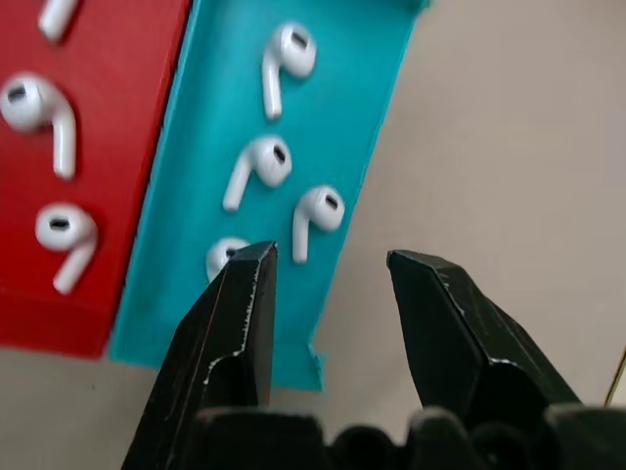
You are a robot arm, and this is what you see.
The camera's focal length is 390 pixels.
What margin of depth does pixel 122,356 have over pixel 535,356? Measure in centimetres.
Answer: 5.7cm.
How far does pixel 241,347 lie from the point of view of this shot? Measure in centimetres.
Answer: 6.1cm.
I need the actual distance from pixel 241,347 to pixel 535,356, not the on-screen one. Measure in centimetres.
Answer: 4.8cm.
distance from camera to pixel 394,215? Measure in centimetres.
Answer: 16.0cm.
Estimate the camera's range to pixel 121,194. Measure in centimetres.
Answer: 13.4cm.
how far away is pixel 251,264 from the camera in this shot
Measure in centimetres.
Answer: 8.1cm.
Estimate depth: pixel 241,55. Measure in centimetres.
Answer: 13.4cm.
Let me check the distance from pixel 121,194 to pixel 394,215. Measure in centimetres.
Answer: 10.4cm.
